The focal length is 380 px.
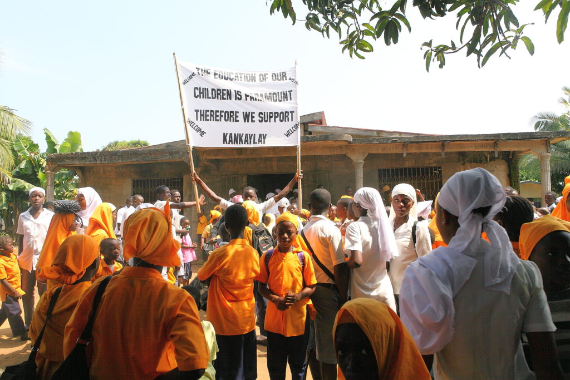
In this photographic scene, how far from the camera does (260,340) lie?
4.95 meters

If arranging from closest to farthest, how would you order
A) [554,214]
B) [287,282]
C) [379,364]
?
[379,364] < [287,282] < [554,214]

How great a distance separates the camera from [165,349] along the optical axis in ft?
5.52

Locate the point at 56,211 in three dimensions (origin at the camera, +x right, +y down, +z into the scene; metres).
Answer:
(-2.44, 0.23, 4.09)

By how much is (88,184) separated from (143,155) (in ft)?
7.89

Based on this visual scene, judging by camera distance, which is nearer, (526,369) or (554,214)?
(526,369)

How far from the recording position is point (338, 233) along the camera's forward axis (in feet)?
10.7

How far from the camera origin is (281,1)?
2.55 m

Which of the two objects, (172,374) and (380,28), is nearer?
(172,374)

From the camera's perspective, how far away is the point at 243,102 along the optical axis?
611 cm

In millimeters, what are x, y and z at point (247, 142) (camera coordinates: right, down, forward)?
(-600, -756, 6125)

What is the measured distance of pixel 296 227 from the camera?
3.29 m

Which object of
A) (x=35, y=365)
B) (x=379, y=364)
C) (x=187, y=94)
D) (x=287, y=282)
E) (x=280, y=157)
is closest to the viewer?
(x=379, y=364)

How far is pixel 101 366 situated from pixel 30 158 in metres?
19.9

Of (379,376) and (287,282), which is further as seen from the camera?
(287,282)

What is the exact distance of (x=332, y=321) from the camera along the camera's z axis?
10.3 feet

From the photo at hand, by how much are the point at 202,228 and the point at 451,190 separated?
8.31 m

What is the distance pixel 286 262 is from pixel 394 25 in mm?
1893

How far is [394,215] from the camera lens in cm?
357

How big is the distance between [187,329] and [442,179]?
9.90 m

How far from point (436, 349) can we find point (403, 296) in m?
0.21

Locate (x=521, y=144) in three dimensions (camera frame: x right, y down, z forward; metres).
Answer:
(5.67, -1.08, 9.19)

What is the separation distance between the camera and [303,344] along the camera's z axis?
10.2ft
